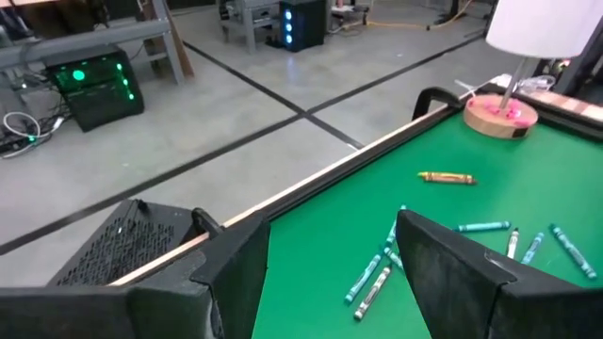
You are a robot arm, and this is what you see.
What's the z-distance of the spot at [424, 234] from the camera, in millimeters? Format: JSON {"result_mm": 85}
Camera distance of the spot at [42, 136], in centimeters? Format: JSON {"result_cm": 166.3}
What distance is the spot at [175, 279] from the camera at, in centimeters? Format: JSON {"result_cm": 6.0}
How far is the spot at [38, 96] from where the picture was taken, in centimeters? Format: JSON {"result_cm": 192.4}
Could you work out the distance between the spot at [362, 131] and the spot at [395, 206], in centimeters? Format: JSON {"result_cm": 137.1}
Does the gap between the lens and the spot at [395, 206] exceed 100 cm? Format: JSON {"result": false}
